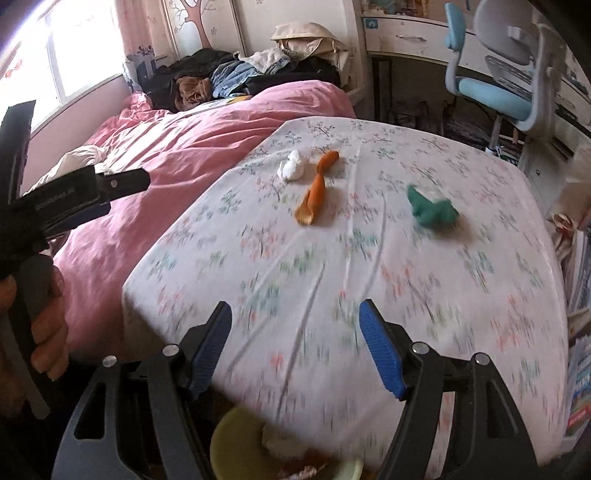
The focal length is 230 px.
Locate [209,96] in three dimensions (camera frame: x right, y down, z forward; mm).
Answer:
(-396, -696, 820)

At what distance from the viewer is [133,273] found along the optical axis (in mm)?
224

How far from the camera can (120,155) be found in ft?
1.704

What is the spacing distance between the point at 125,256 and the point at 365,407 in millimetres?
328

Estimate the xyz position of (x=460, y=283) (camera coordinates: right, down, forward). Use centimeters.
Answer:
(14.7, 3.2, 16.1)

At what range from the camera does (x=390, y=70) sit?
1.025 meters

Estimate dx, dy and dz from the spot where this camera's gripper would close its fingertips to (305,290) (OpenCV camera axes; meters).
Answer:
(0.007, -0.002, 0.057)

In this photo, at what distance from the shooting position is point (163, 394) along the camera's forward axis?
0.163 ft

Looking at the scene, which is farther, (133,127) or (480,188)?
(133,127)

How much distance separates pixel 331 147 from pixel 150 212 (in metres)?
0.303

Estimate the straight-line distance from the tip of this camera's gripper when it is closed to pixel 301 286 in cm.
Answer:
5.9

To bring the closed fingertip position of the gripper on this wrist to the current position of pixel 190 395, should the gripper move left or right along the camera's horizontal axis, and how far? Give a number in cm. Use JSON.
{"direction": "left", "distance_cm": 3.6}

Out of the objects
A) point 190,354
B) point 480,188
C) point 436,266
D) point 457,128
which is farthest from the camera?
point 457,128

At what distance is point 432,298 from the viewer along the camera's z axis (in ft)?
0.524

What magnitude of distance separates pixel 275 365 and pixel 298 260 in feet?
0.314

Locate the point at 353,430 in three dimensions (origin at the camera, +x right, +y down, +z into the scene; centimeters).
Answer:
(3.7, 11.6, 10.6)

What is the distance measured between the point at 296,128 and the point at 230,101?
39.9 centimetres

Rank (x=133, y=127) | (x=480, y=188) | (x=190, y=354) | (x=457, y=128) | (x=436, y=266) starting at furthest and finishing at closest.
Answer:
1. (x=457, y=128)
2. (x=133, y=127)
3. (x=480, y=188)
4. (x=436, y=266)
5. (x=190, y=354)

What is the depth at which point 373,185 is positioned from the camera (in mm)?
268

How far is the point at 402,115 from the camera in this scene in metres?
1.008

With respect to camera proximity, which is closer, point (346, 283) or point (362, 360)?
point (362, 360)

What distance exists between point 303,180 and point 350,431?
27.8 centimetres

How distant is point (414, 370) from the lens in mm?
64

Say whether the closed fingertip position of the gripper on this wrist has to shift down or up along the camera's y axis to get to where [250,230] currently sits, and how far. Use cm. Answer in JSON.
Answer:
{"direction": "up", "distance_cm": 5.5}

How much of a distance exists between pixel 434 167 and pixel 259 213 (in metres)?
0.265

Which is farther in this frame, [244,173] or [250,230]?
[244,173]

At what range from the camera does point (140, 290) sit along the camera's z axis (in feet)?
0.676
